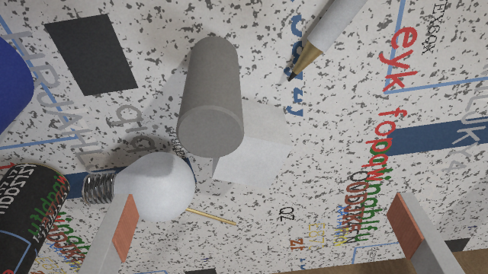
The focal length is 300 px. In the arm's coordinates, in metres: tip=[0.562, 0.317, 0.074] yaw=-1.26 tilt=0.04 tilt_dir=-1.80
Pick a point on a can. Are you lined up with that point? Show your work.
Can: pixel (27, 212)
Where the gripper would land: (246, 62)
Offset right in the picture ≈ -0.172 m
Offset up in the picture ≈ -0.100 m
Picture right, in the arm's axes = (cos(yaw), sin(yaw)) = (cos(-1.26), sin(-1.26)) = (0.306, -0.952)
Picture up, in the arm's axes = (-sin(yaw), cos(yaw)) = (0.952, 0.306)
Move = offset right * picture right + offset up * picture up = -0.172 * (0.306, -0.952) + (-0.100) * (0.952, 0.306) = (-0.148, 0.133) m
New position = tip + move = (0.562, 0.317) + (-0.148, 0.133) = (0.414, 0.450) m
Distance to move = sqrt((-0.148)^2 + 0.133^2) = 0.199 m
Lined up (within 0.02 m)? 0.199 >= 0.02, so no
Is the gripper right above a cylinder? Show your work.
Cylinder: pixel (211, 100)
Where the gripper would land: (246, 62)
Offset right in the picture ≈ -0.021 m
Offset up in the picture ≈ 0.020 m (measured in the arm's xy plane; from this camera angle, the point appears below the landing spot)
Picture right, in the arm's axes = (cos(yaw), sin(yaw)) = (cos(-1.26), sin(-1.26)) = (0.306, -0.952)
Picture up, in the arm's axes = (-sin(yaw), cos(yaw)) = (0.952, 0.306)
Move = offset right * picture right + offset up * picture up = -0.021 * (0.306, -0.952) + 0.020 * (0.952, 0.306) = (0.013, 0.026) m
New position = tip + move = (0.562, 0.317) + (0.013, 0.026) = (0.575, 0.343) m
Distance to move = sqrt(0.013^2 + 0.026^2) = 0.029 m
Lined up (within 0.02 m)? 0.029 >= 0.02, so no
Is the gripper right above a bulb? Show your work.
Bulb: pixel (149, 185)
Where the gripper would land: (246, 62)
Offset right in the picture ≈ -0.075 m
Offset up in the picture ≈ -0.076 m
Picture right, in the arm's axes = (cos(yaw), sin(yaw)) = (cos(-1.26), sin(-1.26)) = (0.306, -0.952)
Picture up, in the arm's axes = (-sin(yaw), cos(yaw)) = (0.952, 0.306)
Move = offset right * picture right + offset up * picture up = -0.075 * (0.306, -0.952) + (-0.076) * (0.952, 0.306) = (-0.095, 0.048) m
New position = tip + move = (0.562, 0.317) + (-0.095, 0.048) = (0.467, 0.365) m
Distance to move = sqrt((-0.095)^2 + 0.048^2) = 0.106 m
Lined up (within 0.02 m)? 0.106 >= 0.02, so no
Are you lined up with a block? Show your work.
Block: pixel (257, 148)
Where the gripper would land: (246, 62)
Offset right in the picture ≈ 0.006 m
Offset up in the picture ≈ -0.042 m
Picture right, in the arm's axes = (cos(yaw), sin(yaw)) = (cos(-1.26), sin(-1.26)) = (0.306, -0.952)
Picture up, in the arm's axes = (-sin(yaw), cos(yaw)) = (0.952, 0.306)
Move = offset right * picture right + offset up * picture up = 0.006 * (0.306, -0.952) + (-0.042) * (0.952, 0.306) = (-0.038, -0.019) m
New position = tip + move = (0.562, 0.317) + (-0.038, -0.019) = (0.524, 0.298) m
Distance to move = sqrt((-0.038)^2 + (-0.019)^2) = 0.042 m
Lined up (within 0.02 m)? 0.042 >= 0.02, so no
